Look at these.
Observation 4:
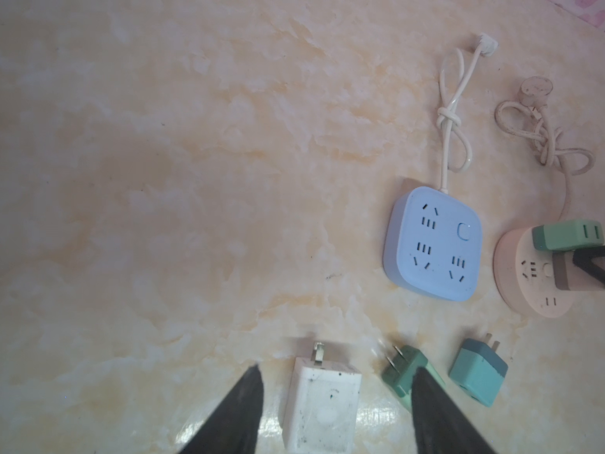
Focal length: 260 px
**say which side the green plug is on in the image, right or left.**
right

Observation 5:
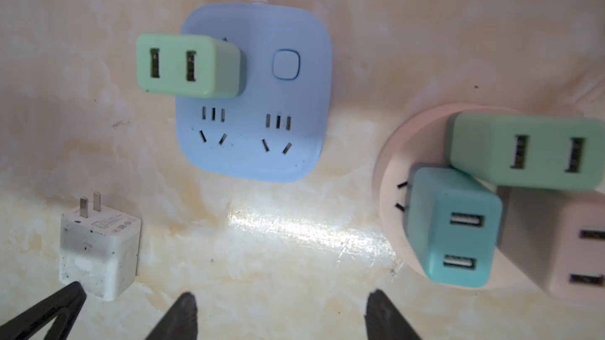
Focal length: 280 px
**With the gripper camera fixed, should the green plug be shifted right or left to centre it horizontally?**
right

